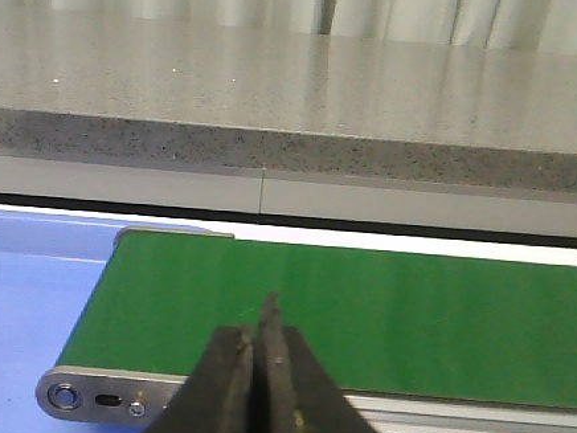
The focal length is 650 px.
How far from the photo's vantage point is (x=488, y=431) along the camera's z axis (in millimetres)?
308

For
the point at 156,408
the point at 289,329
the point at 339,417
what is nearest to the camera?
the point at 339,417

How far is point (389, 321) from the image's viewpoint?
1.188ft

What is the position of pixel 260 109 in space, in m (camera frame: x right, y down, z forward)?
(-0.029, -0.107, 0.650)

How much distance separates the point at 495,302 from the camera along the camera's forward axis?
394 mm

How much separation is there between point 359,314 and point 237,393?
276 millimetres

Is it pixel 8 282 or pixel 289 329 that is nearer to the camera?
pixel 289 329

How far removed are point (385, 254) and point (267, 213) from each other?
0.719 ft

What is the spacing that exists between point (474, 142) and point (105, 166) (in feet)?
1.131

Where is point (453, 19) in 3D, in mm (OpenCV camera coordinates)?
(285, -343, 1151)

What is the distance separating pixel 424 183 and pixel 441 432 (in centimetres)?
34.1

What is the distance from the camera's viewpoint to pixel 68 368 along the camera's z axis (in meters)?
0.292

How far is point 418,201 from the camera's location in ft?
2.064

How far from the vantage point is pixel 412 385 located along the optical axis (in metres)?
0.312

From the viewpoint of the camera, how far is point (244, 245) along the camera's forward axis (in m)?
0.427

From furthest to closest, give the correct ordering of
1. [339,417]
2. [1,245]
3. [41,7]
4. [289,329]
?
[41,7] > [1,245] > [289,329] > [339,417]

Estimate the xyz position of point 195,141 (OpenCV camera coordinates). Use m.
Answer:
(-0.085, -0.069, 0.589)

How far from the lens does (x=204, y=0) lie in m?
1.142

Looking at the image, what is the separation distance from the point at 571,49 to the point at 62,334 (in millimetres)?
1083

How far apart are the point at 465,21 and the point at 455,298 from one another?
87.7cm

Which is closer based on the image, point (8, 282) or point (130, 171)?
point (8, 282)

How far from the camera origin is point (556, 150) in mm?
606

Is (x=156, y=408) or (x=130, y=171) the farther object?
(x=130, y=171)
